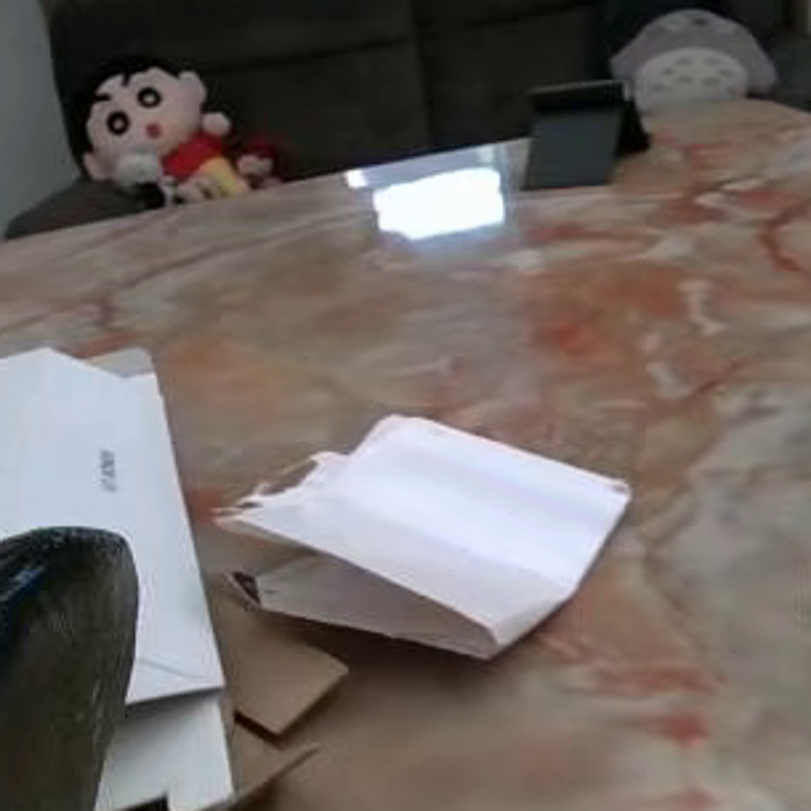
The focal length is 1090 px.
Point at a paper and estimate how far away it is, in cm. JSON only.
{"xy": [448, 538], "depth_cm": 31.4}
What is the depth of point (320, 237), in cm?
75.6
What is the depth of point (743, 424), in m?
0.39
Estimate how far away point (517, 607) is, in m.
0.29
